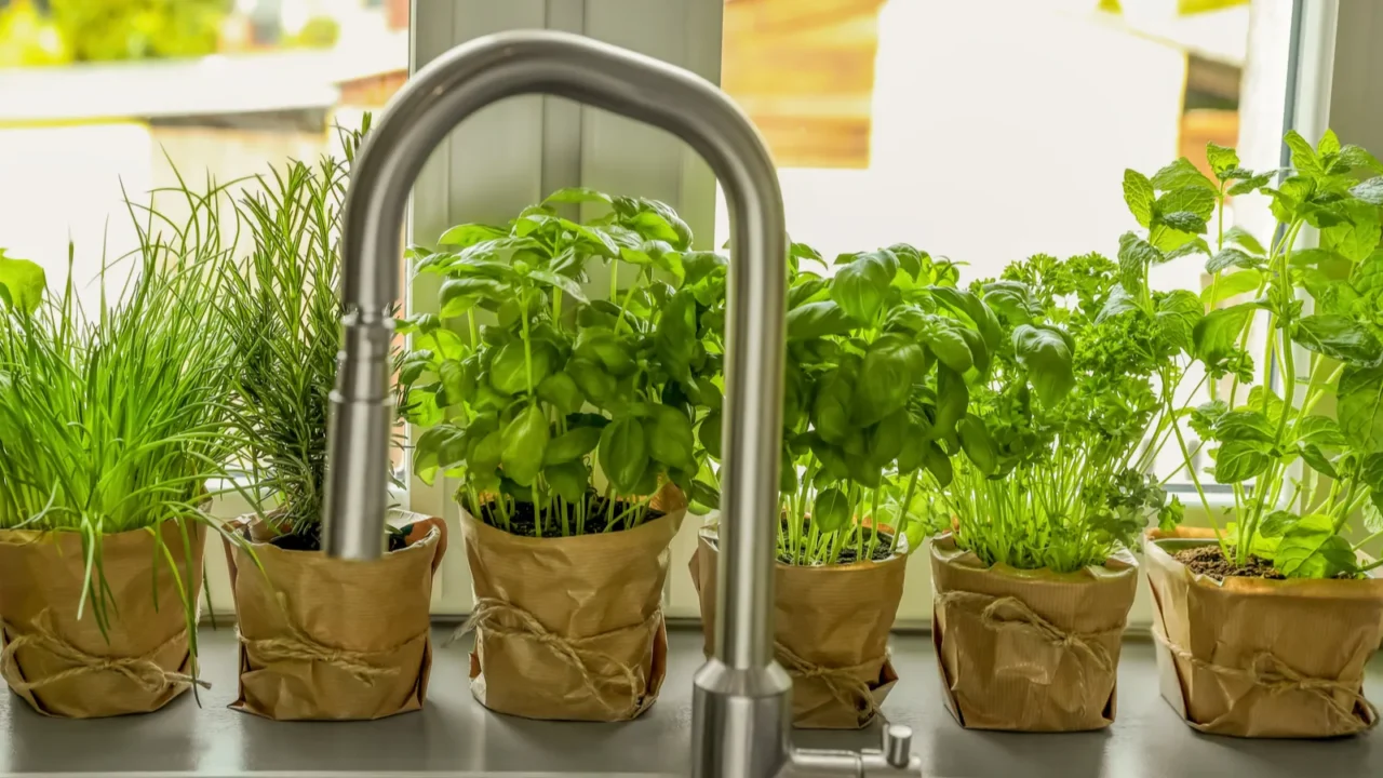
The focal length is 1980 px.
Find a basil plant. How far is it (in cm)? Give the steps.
Position in the image: (567, 365)
Opposite edges: (489, 523), (647, 200)
Size in the image = √((647 − 489)² + (523 − 200)²) = 360 px
Physical size ≈ 20.4 cm
Depth = focal length × physical size / size in the image = 1980 × 20.4 / 360 = 112.2 cm
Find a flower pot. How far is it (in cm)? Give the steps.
Position in the image: (572, 619)
Opposite edges: (472, 685), (685, 511)
Size in the image = √((685 − 472)² + (685 − 511)²) = 275 px
Physical size ≈ 16.1 cm
Depth = focal length × physical size / size in the image = 1980 × 16.1 / 275 = 115.9 cm
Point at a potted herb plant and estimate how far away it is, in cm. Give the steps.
Position in the image: (282, 451)
Opposite edges: (274, 172), (340, 715)
Size in the image = √((340 − 274)² + (715 − 172)²) = 547 px
Physical size ≈ 32.1 cm
Depth = focal length × physical size / size in the image = 1980 × 32.1 / 547 = 116.2 cm
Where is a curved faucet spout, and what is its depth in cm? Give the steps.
Position in the image: (744, 313)
Opposite edges: (424, 69), (771, 656)
Size in the image = √((771 − 424)² + (656 − 69)²) = 682 px
Physical size ≈ 31.6 cm
Depth = focal length × physical size / size in the image = 1980 × 31.6 / 682 = 91.7 cm
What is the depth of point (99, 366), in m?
1.130
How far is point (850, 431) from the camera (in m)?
1.089
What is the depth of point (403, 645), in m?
1.166
